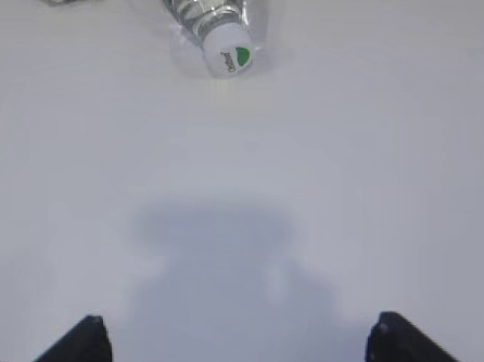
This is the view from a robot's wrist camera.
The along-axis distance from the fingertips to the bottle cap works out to 26.0cm.
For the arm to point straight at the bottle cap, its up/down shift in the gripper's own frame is 3.2cm up.
